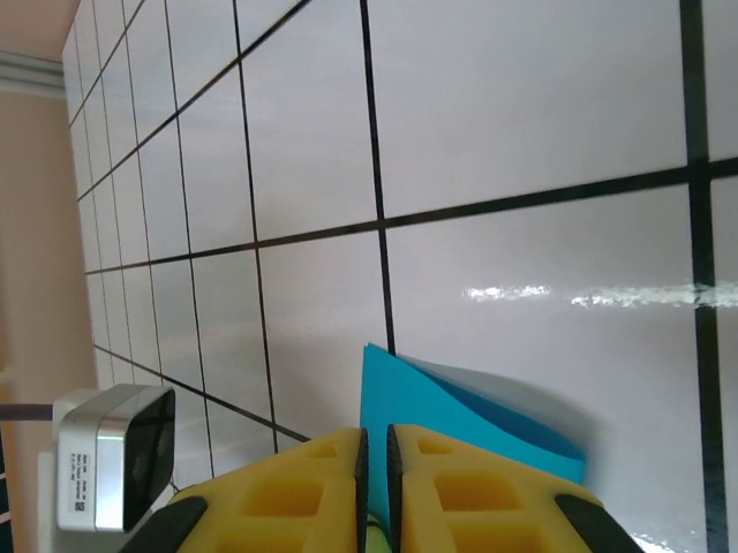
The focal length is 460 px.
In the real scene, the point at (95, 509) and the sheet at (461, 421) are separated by 128mm, point to point.
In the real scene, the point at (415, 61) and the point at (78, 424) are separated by 168mm, point to point.
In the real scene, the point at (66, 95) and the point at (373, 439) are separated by 724mm, point to point.
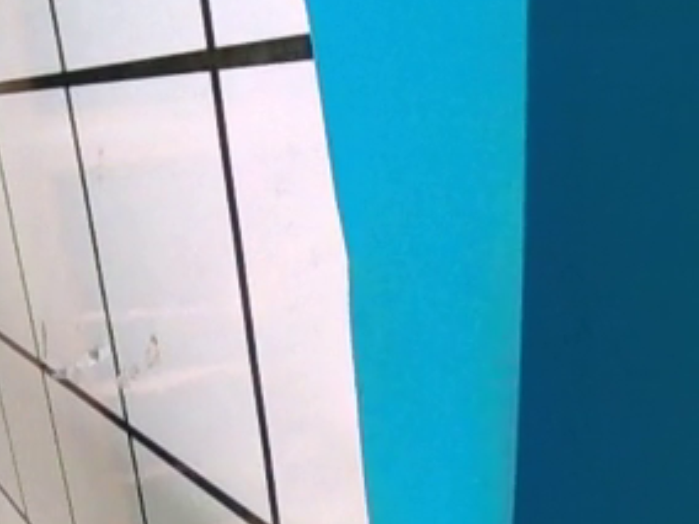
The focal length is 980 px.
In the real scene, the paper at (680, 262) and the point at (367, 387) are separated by 70mm, point to point.
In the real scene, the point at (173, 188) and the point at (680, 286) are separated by 150mm, point to point.
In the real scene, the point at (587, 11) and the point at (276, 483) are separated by 137mm, point to point.
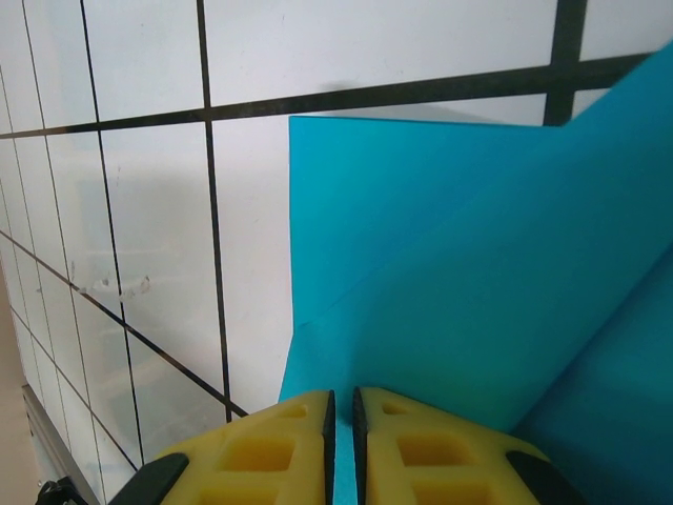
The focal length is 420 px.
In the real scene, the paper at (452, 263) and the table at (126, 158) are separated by 158mm, point to point.
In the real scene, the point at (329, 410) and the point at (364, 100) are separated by 63mm, point to point.
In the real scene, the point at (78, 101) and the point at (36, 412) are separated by 489mm, point to point.
